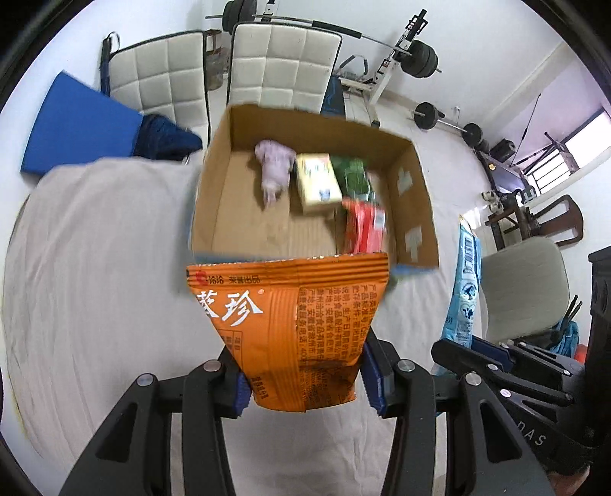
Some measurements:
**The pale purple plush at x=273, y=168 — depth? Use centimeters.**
around 35 centimeters

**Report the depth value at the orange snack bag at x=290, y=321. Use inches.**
around 3 inches

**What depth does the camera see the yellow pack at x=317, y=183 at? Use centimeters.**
around 36 centimeters

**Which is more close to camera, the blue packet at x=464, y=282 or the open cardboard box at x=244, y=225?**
the blue packet

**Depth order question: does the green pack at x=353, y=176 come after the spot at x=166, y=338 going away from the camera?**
yes

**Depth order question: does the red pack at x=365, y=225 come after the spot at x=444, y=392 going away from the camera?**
yes

